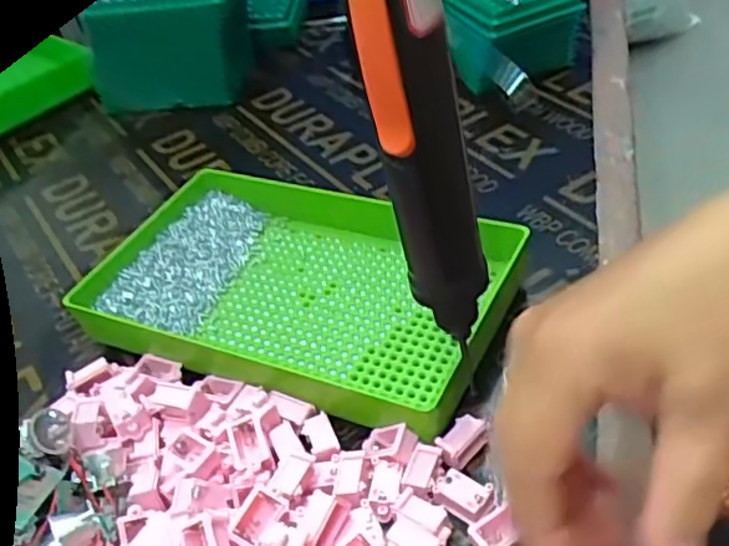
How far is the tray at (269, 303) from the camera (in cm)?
44.0
